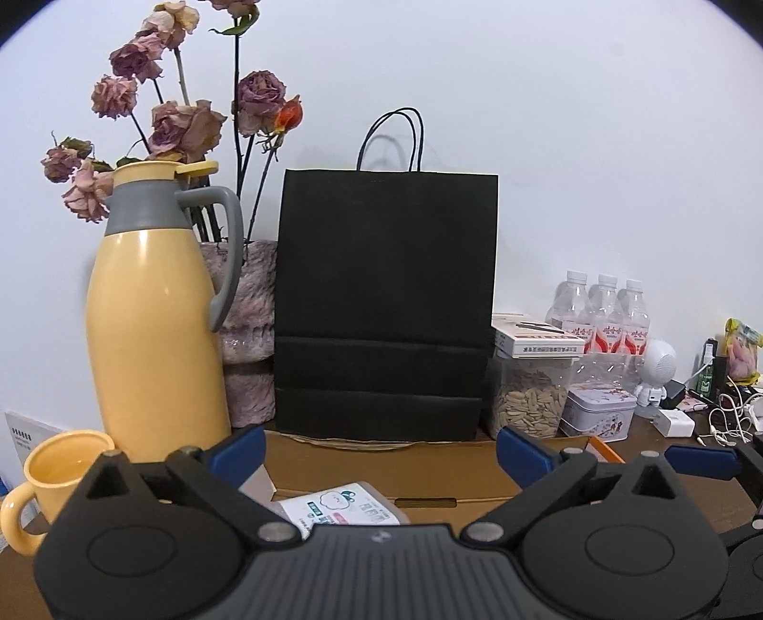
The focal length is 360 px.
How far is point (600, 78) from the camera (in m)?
0.403
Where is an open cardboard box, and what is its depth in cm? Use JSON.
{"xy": [382, 470], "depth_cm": 30.4}
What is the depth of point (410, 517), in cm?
29.1
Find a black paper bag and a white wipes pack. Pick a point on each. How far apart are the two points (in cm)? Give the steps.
Black paper bag: at (386, 305), depth ≈ 40.2 cm
White wipes pack: at (344, 508), depth ≈ 19.7 cm
Gap across the image ≈ 14.5 cm
Depth gap = 40.2 − 19.7 = 20.5 cm
Total distance = √(gap across the image² + depth gap²) = √(14.5² + 20.5²) = 25.1 cm
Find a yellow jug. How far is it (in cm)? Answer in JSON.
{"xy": [153, 334], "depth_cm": 24.5}
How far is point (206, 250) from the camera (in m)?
0.362
